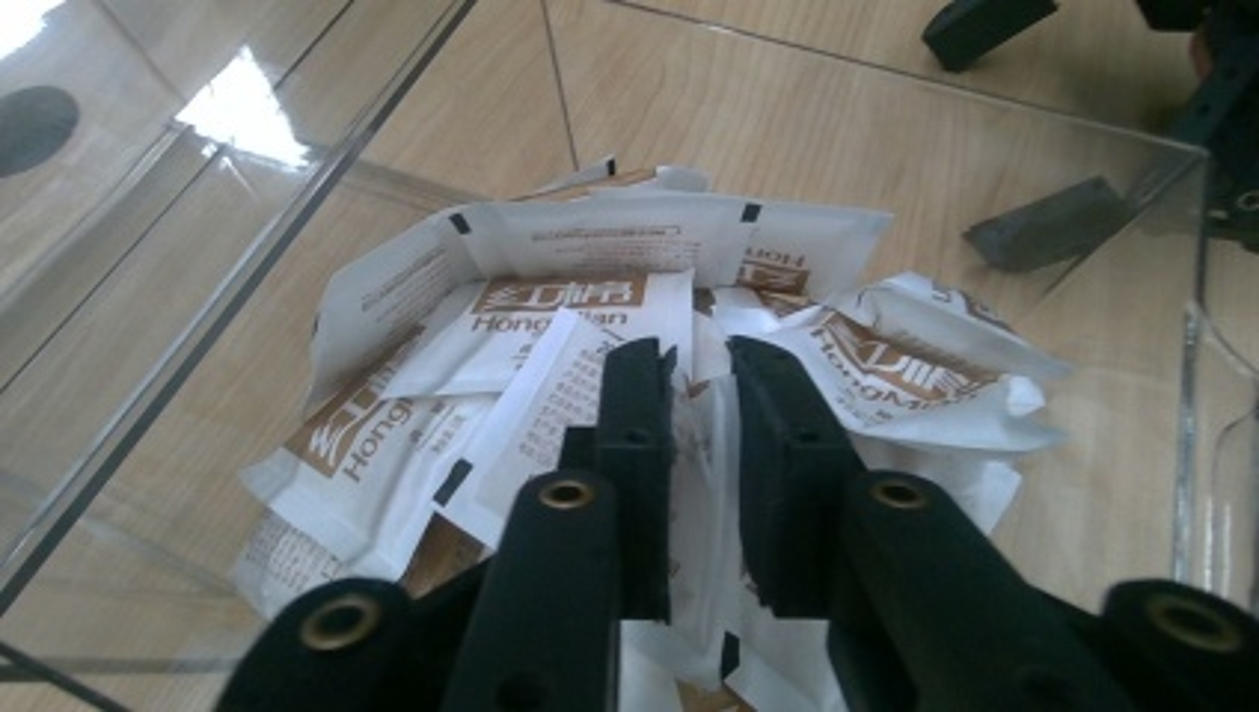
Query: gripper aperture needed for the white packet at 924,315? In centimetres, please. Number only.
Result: 1.5
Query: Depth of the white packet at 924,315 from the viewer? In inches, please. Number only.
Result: 5.3
